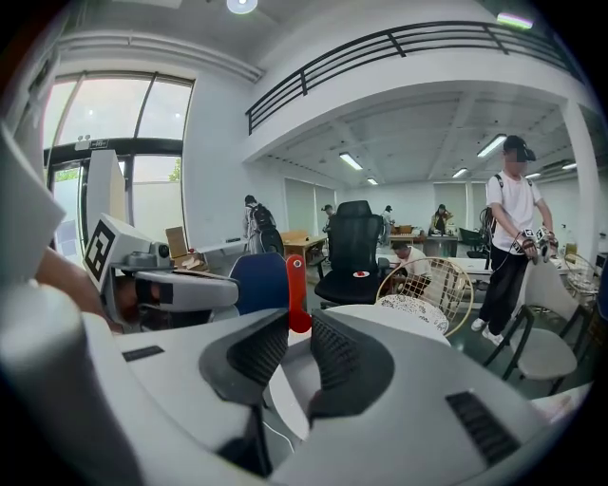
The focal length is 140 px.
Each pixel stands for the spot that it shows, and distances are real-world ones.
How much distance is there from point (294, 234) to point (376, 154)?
10.079ft

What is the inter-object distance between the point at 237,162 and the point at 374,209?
5189mm

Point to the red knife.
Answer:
[295,294]

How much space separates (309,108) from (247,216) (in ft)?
5.832

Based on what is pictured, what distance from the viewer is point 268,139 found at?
2.110 metres

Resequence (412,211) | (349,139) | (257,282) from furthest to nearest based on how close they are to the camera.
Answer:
1. (412,211)
2. (349,139)
3. (257,282)

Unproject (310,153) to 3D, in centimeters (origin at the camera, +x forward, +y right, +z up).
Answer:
(318.3, 20.5, 213.6)

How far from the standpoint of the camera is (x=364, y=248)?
1.297 meters

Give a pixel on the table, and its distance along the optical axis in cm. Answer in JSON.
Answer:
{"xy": [400, 322], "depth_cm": 37.2}

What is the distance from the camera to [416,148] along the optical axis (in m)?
2.502

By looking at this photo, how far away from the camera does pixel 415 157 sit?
9.590 feet

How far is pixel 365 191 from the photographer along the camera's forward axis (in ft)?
18.054

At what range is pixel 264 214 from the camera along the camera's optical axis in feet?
6.689

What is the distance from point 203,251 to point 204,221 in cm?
70.4

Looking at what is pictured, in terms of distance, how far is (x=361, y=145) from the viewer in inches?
105.23

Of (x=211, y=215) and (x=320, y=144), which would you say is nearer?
(x=211, y=215)

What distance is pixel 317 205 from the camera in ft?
16.384

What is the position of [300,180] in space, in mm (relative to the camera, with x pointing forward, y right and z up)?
(4191, -34, 1831)

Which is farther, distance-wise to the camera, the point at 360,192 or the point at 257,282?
the point at 360,192
